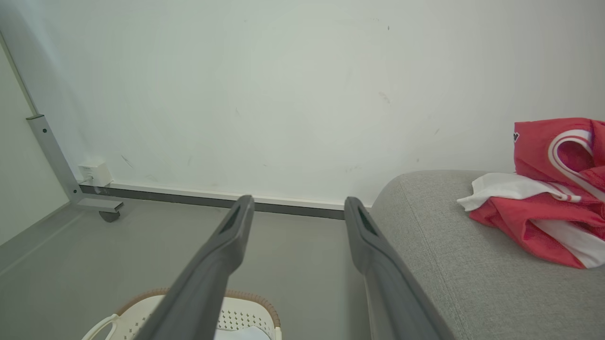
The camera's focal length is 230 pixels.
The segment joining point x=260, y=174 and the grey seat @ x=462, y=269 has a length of 0.656 metres.
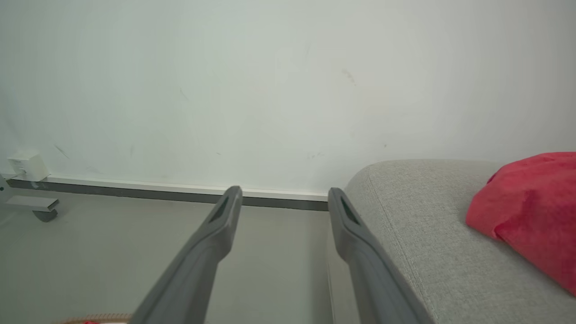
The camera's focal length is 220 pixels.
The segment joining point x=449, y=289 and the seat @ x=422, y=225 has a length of 0.075 metres.
